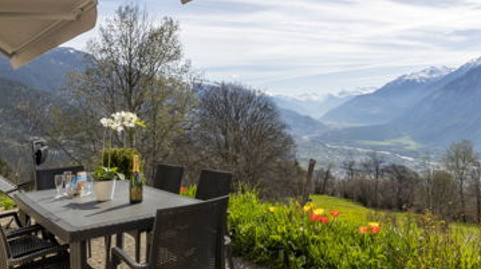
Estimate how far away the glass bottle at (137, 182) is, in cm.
285.7
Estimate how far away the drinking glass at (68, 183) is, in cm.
306.4
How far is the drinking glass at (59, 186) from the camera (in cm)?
309.2
